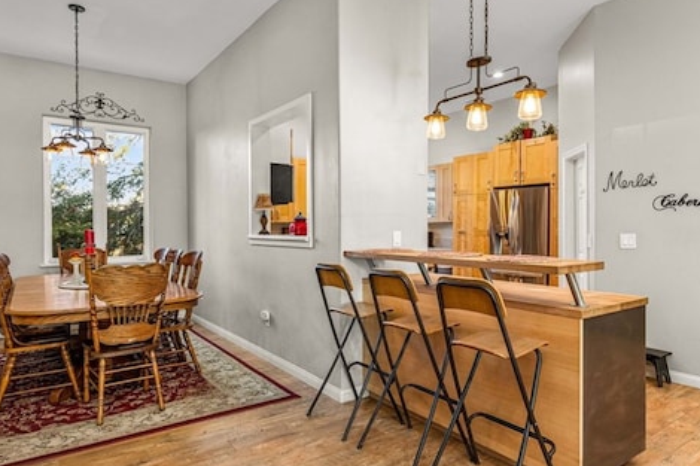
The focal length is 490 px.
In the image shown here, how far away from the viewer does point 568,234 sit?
16.5ft

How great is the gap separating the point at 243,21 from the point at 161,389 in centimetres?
332

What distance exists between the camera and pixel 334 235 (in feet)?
11.4

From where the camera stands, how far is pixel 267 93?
175 inches

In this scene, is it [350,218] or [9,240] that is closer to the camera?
[350,218]

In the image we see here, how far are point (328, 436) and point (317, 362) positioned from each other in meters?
0.90

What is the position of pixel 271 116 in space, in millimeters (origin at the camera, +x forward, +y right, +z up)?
(4341, -670, 1005)

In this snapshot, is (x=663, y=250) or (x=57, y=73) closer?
(x=663, y=250)

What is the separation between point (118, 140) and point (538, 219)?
5.24 meters

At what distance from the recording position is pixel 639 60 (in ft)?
12.5

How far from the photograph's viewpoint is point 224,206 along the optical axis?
547 cm

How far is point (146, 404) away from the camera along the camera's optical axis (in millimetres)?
3353

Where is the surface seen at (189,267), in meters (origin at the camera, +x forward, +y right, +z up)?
(4.42, -1.41, -0.31)

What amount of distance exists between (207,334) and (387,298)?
3068 millimetres

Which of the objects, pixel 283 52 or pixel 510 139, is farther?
pixel 510 139

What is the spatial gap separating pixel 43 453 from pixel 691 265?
4.35 m

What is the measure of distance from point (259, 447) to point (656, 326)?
123 inches

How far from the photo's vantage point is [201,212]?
6.14m

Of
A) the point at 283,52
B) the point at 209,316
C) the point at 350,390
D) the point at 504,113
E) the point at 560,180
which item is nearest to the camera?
the point at 350,390

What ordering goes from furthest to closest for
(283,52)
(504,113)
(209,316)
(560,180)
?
(504,113) → (209,316) → (560,180) → (283,52)

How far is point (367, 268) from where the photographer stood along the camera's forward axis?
3511 millimetres

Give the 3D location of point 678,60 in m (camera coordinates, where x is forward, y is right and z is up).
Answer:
(3.58, 2.46, 1.29)

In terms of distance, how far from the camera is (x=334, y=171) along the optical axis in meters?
3.48
